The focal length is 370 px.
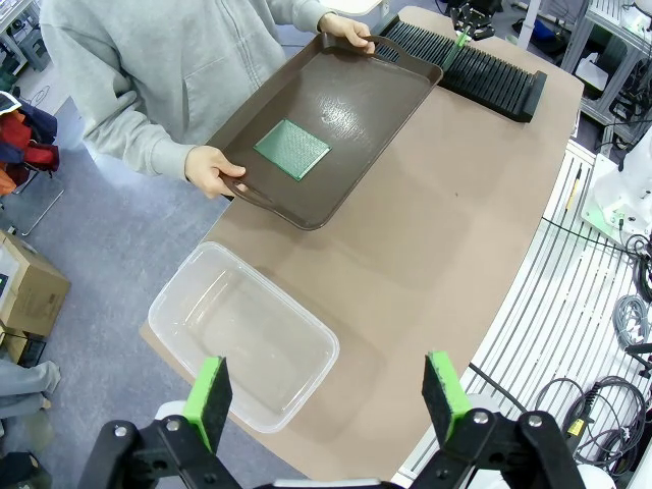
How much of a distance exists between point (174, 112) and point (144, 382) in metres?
1.393

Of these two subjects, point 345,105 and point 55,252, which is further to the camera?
point 55,252

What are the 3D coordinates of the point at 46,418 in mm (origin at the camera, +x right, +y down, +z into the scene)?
(-1612, 973, 1501)

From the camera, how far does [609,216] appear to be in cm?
77.1

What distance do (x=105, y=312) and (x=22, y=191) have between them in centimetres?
149.9

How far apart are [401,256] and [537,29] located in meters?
2.384

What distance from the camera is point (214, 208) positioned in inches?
70.70

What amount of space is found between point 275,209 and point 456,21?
671 mm

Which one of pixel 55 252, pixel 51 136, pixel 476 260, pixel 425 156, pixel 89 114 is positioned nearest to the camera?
pixel 89 114

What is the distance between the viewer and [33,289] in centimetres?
149.9

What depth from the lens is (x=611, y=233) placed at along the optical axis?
30.28 inches

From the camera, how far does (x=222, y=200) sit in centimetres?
180.6

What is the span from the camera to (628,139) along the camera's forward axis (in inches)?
59.64

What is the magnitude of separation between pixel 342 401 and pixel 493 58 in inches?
36.00

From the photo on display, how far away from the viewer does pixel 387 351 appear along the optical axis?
2.131 feet

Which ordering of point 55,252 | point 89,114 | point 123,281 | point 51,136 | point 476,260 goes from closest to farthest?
point 89,114 → point 476,260 → point 123,281 → point 55,252 → point 51,136

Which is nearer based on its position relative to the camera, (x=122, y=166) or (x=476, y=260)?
(x=476, y=260)

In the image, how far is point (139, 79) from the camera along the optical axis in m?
0.577

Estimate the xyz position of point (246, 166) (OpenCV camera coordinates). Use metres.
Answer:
(-0.142, -0.145, 0.624)

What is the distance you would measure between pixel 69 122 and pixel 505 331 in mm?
3087

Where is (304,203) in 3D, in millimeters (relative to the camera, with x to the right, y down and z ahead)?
(-35, -72, 571)

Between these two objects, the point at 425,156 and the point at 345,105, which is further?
the point at 425,156

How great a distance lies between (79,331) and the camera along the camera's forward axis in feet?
5.442
